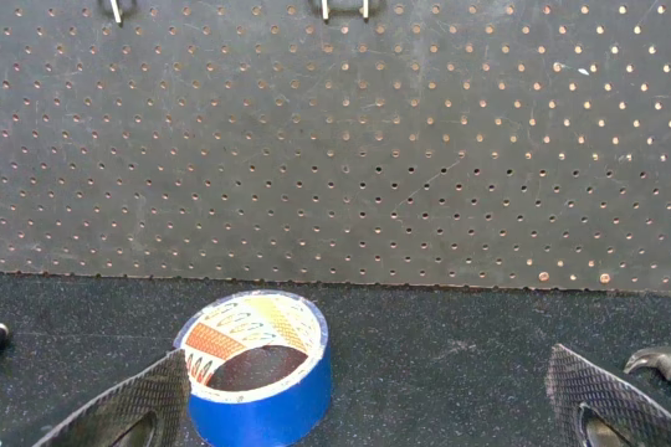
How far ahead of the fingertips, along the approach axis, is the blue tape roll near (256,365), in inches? Around 5.1 in forward.
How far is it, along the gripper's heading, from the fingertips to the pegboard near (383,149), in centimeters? 23.0 cm more.
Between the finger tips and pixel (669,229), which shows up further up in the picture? In the picture, pixel (669,229) appears further up.
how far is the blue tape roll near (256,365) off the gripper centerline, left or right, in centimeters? For the blue tape roll near (256,365): 8.1 cm to the left.
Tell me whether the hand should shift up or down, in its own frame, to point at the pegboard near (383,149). For pointing at the pegboard near (383,149), the required vertical shift in the end effector's frame is down.
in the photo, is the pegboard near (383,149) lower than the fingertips No.
